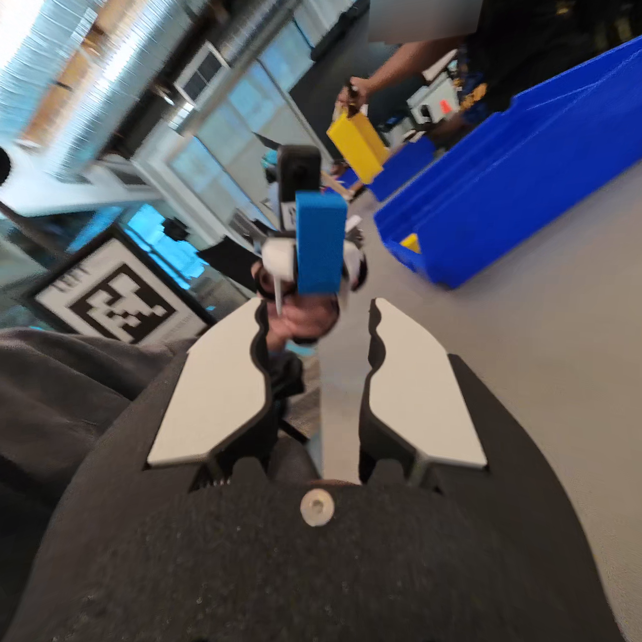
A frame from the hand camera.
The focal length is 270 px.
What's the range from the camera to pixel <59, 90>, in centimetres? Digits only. 260
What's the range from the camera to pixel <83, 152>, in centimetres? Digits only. 289
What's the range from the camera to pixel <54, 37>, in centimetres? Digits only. 192
